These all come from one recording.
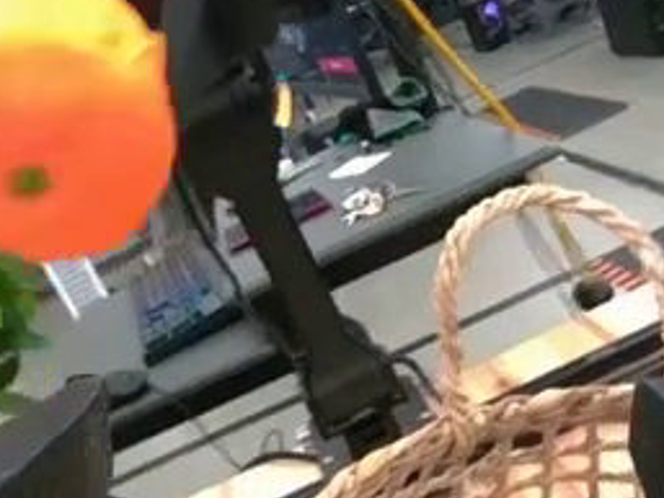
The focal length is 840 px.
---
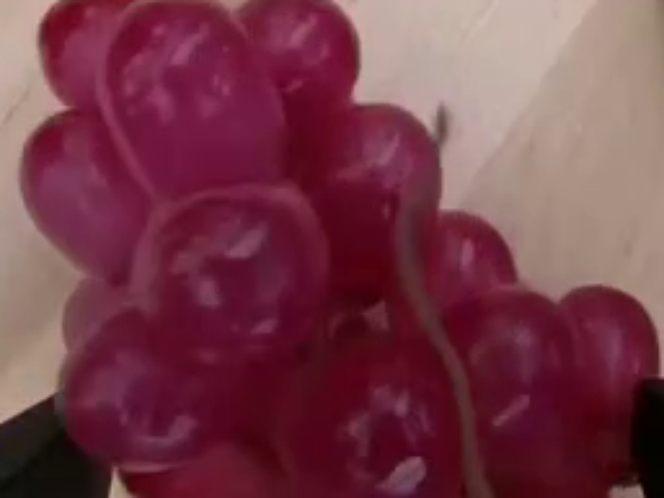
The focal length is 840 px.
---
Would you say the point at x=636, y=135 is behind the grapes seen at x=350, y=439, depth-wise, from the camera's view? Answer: yes
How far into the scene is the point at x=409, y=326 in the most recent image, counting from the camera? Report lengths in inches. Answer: 3.5 inches
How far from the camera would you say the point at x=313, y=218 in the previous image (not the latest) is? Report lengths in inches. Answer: 46.4 inches
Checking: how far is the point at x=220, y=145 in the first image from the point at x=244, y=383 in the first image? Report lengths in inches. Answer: 19.7 inches
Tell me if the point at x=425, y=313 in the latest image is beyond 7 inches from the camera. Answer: no
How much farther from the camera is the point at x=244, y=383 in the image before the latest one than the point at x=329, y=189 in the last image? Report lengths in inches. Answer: 37.5 inches
